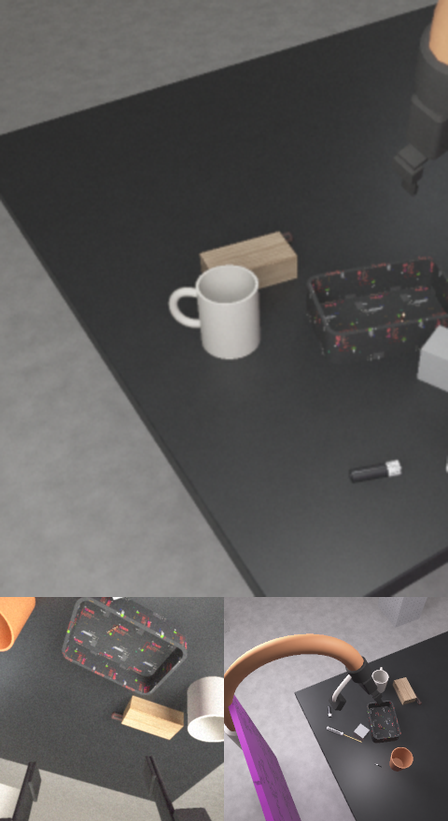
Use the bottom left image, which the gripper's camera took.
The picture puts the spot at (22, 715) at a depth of 60.3 centimetres.
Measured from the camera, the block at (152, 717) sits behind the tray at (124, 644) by 7.9 centimetres.
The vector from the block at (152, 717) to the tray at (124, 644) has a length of 16.1 centimetres.
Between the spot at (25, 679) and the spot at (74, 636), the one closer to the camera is the spot at (74, 636).
